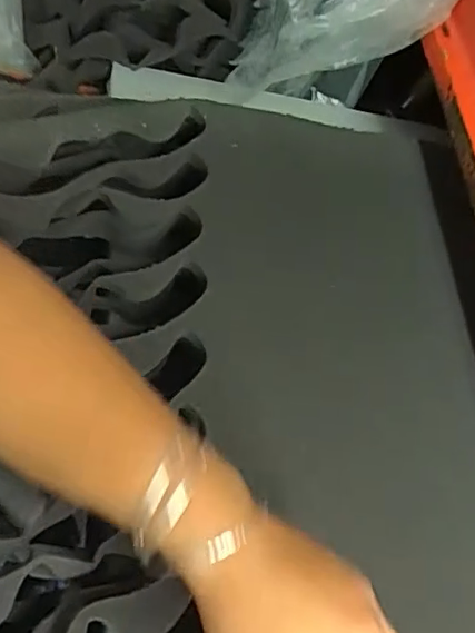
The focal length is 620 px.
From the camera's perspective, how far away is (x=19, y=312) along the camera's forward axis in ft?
1.008

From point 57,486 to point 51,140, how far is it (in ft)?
0.969

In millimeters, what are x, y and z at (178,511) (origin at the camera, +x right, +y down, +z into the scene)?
(-28, 91, 296)

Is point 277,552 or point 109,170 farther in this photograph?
point 109,170

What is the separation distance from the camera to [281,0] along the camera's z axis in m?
0.591

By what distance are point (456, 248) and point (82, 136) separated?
1.378 ft

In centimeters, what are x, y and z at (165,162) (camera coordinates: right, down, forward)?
(-6.1, -13.0, 51.5)

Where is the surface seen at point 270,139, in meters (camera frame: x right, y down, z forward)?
(0.033, -0.176, 0.601)

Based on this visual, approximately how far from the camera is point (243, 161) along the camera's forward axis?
61.3 centimetres

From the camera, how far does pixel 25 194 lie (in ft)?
1.485

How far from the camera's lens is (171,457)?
0.305m

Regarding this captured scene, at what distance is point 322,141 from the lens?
60.9 cm

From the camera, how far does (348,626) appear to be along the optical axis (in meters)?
0.287

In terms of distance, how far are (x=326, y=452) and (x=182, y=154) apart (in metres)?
0.310

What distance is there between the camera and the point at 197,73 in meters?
0.643

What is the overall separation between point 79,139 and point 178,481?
0.322 metres

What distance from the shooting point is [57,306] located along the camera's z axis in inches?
12.44

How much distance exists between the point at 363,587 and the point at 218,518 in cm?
7.7

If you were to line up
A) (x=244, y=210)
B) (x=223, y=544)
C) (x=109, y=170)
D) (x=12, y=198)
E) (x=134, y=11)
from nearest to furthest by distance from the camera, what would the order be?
1. (x=223, y=544)
2. (x=12, y=198)
3. (x=109, y=170)
4. (x=134, y=11)
5. (x=244, y=210)

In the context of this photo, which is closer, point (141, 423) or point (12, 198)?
point (141, 423)

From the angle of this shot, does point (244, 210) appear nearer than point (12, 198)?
No

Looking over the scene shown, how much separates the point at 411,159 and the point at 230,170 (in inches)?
7.14

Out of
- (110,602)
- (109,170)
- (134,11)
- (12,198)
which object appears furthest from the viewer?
(134,11)
